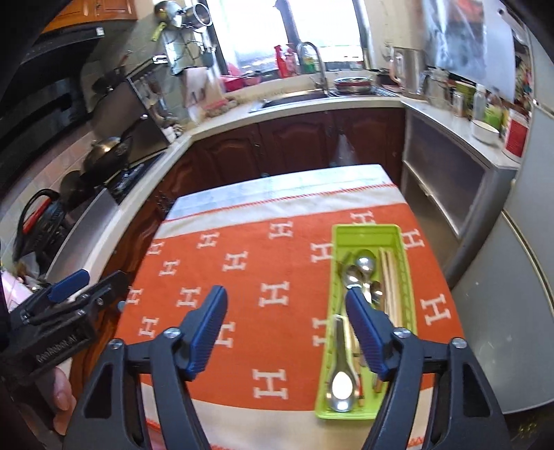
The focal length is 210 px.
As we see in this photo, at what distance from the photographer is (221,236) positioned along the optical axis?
51.9cm

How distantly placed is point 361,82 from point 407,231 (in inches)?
43.07

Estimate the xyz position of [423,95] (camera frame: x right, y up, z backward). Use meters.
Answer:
(0.765, 0.781, -0.808)

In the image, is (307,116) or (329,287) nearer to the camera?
(329,287)

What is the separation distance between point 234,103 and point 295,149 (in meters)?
0.733

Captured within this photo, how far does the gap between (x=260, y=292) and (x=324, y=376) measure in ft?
0.659

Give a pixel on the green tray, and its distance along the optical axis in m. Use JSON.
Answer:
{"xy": [364, 230], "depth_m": 0.390}

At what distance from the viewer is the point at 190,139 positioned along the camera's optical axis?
1036 millimetres

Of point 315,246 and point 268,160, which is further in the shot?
point 268,160

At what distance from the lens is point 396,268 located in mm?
341

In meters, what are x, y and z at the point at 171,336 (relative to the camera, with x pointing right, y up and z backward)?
(-0.047, -0.041, -0.070)

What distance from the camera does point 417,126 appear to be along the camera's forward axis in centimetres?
80.1

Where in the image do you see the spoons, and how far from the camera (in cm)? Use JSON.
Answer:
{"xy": [360, 269], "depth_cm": 35.7}

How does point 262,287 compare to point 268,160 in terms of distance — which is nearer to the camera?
point 262,287

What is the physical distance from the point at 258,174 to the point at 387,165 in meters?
0.796

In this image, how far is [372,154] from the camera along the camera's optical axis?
110.4 centimetres

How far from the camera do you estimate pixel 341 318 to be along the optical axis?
0.280m

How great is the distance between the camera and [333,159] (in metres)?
1.146

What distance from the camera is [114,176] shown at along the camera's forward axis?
0.794 m
